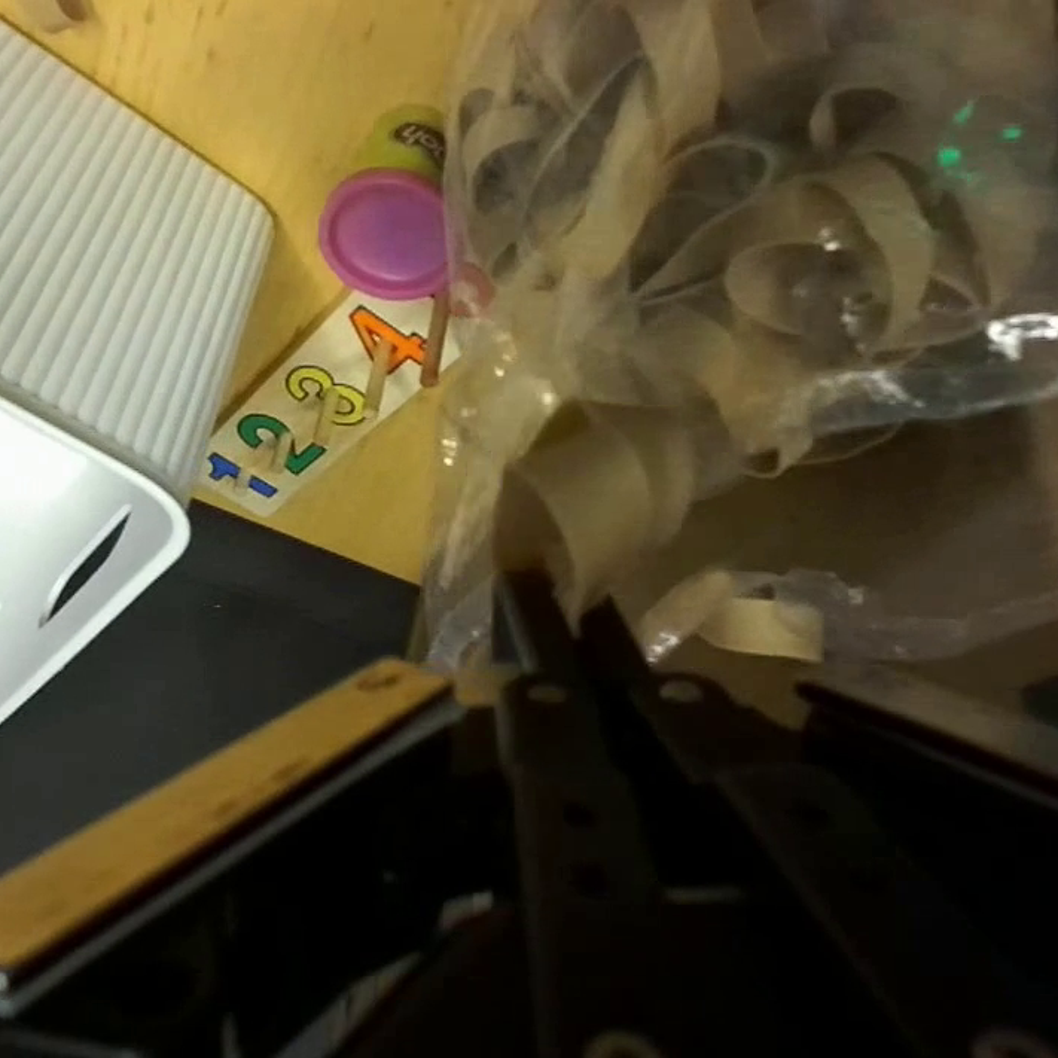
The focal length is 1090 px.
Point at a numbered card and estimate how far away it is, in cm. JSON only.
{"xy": [302, 421], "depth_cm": 51.6}
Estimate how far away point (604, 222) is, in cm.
21.8
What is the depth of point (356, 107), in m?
0.393
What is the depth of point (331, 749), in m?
0.112
